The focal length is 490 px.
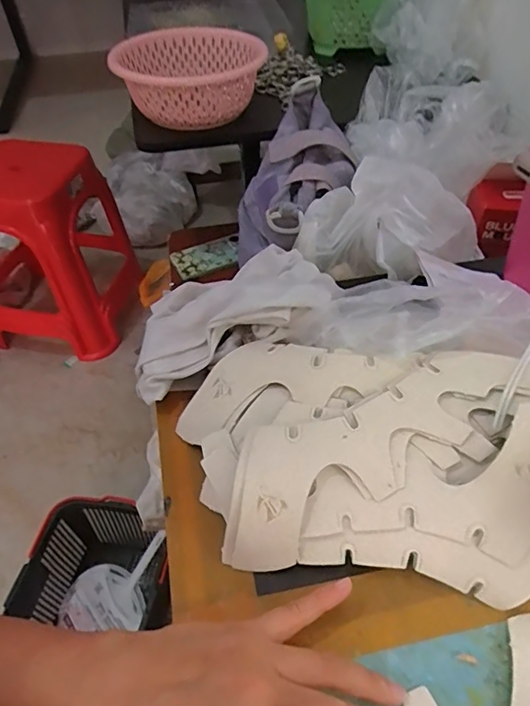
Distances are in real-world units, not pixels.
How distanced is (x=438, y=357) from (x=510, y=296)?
0.200 ft

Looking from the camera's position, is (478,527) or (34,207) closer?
(478,527)

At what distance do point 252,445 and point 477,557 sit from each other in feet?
0.486

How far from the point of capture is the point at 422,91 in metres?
0.723

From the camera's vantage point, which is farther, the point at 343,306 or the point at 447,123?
the point at 447,123

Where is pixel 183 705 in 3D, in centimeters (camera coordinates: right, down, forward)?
(-3.8, 16.5, 22.7)

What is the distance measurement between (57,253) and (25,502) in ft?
2.012

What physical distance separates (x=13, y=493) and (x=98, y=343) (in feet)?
1.562

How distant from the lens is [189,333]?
0.394m

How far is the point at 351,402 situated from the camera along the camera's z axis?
33.1cm

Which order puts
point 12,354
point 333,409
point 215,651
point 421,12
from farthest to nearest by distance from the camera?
point 12,354
point 421,12
point 333,409
point 215,651

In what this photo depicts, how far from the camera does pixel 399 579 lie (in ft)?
1.002

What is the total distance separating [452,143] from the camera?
625mm

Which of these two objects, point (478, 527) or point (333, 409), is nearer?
point (478, 527)

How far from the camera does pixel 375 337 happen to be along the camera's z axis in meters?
0.349

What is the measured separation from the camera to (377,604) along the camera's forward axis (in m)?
0.295

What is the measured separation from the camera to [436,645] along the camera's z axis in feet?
0.911

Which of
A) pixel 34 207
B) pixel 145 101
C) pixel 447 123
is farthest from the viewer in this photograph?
pixel 34 207

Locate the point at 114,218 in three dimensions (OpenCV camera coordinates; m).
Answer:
(-0.481, -0.431, 1.554)

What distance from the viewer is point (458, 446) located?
1.012 ft

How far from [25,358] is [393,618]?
1.392 metres

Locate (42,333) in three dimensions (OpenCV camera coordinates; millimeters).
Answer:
(-649, -56, 1420)

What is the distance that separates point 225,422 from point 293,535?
0.093m
